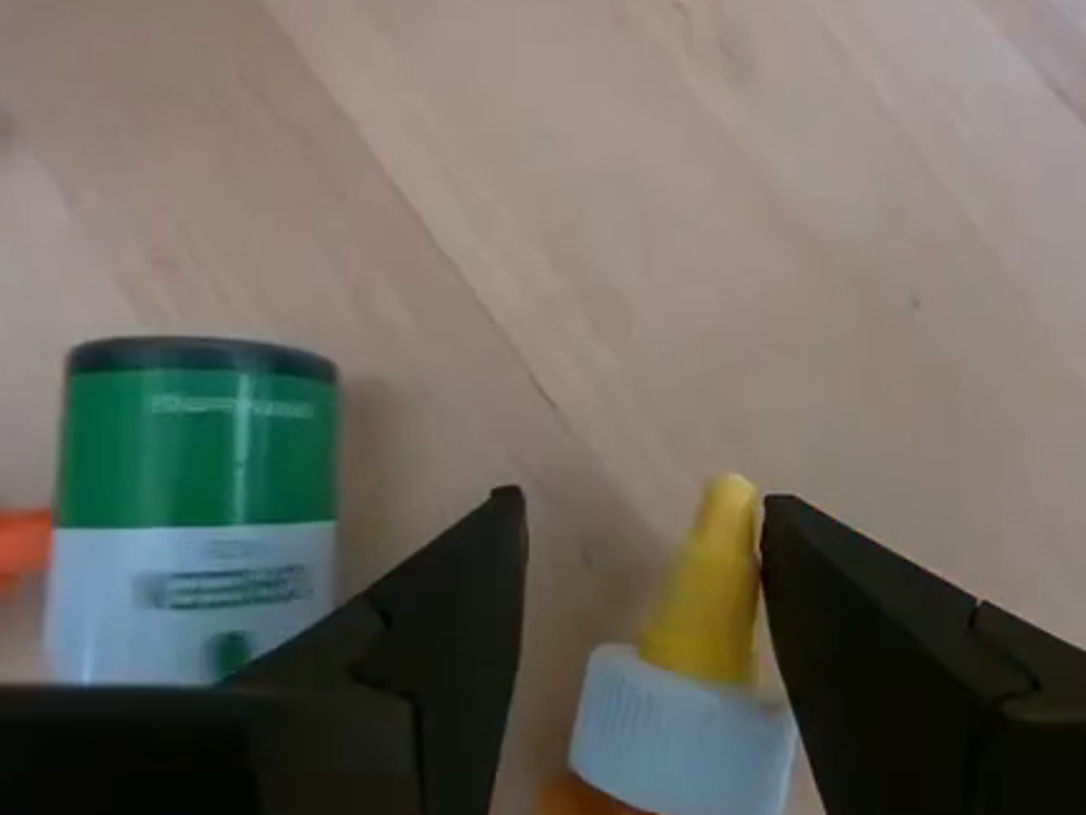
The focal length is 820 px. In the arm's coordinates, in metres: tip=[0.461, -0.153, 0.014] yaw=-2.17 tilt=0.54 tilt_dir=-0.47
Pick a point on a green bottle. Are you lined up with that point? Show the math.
Green bottle: pixel (196, 517)
Where the gripper would land: (639, 529)
Gap right in the picture ~ -0.053 m
Gap up in the picture ~ 0.001 m
Picture right, in the arm's axes = (cos(yaw), sin(yaw)) = (cos(-2.17), sin(-2.17)) = (-0.564, -0.826)
Picture up, in the arm's axes = (-sin(yaw), cos(yaw)) = (0.826, -0.564)
Move = gap right * picture right + gap up * picture up = -0.053 * (-0.564, -0.826) + 0.001 * (0.826, -0.564) = (0.031, 0.043) m
Goal = tip + move = (0.461, -0.153) + (0.031, 0.043) = (0.492, -0.110) m
Length of the move = sqrt(0.031**2 + 0.043**2) = 0.053 m
Lined up (within 0.02 m)? 0.053 >= 0.02, so no
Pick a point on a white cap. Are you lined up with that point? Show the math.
White cap: pixel (682, 712)
Where the gripper would land: (639, 529)
Gap right in the picture ~ 0.004 m
Gap up in the picture ~ -0.022 m
Picture right, in the arm's axes = (cos(yaw), sin(yaw)) = (cos(-2.17), sin(-2.17)) = (-0.564, -0.826)
Picture up, in the arm's axes = (-sin(yaw), cos(yaw)) = (0.826, -0.564)
Move = gap right * picture right + gap up * picture up = 0.004 * (-0.564, -0.826) + (-0.022) * (0.826, -0.564) = (-0.020, 0.009) m
Goal = tip + move = (0.461, -0.153) + (-0.020, 0.009) = (0.441, -0.144) m
Length of the move = sqrt((-0.020)**2 + 0.009**2) = 0.022 m
Lined up (within 0.02 m)? 0.022 >= 0.02, so no
